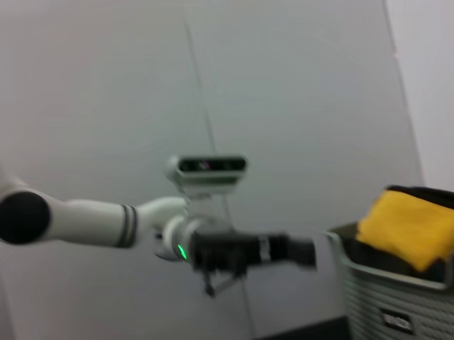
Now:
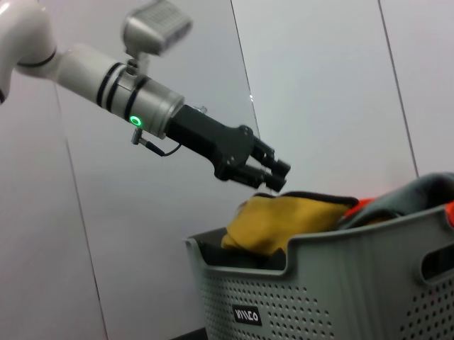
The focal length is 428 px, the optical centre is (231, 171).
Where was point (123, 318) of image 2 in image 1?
[265, 298]
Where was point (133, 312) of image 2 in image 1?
[275, 293]
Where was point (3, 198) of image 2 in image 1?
[159, 184]
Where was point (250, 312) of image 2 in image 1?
[400, 318]
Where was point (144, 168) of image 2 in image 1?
[282, 153]
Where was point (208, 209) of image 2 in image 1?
[348, 194]
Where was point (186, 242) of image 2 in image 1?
[327, 236]
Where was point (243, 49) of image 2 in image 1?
[389, 19]
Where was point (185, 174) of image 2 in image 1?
[324, 159]
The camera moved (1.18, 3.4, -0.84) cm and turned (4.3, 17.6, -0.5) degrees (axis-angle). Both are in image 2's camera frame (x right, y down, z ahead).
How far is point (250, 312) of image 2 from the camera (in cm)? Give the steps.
Match in image 1: (400, 318)
Lens distortion: small
Corrected for the turn = (400, 318) rotated by (-4.3, -17.6, 0.5) degrees = (262, 344)
Disparity in y = 344 - 312 = 32 px
Pixels from centre = 344 - 171 = 173 px
Depth = (focal length · move down - pixels from centre · move ahead) / disparity = (428 · 3.4 - 173 · (-0.84)) / 32 = (1455.2 - (-145.32)) / 32 = 1600.52 / 32 = 50.0 cm
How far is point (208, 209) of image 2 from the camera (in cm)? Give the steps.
Match in image 1: (348, 194)
Lens distortion: small
Corrected for the turn = (348, 194) rotated by (-4.3, -17.6, 0.5) degrees = (214, 226)
Disparity in y = 226 - 209 = 17 px
Pixels from centre = 226 - 171 = 55 px
Depth = (focal length · move down - pixels from centre · move ahead) / disparity = (428 · 3.4 - 55 · (-0.84)) / 17 = (1455.2 - (-46.2)) / 17 = 1501.4 / 17 = 88.3 cm
